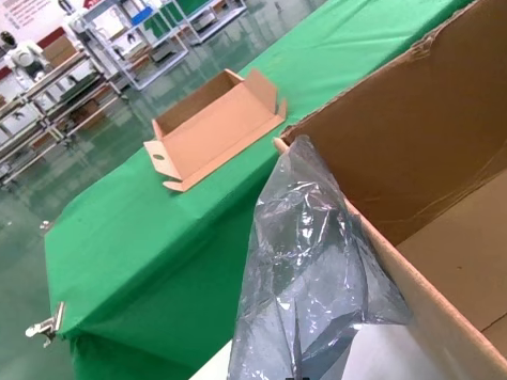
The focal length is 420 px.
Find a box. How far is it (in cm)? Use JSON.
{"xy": [229, 112], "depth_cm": 92.3}
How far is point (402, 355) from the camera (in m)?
0.332
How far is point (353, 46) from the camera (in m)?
0.896
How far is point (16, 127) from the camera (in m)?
6.186
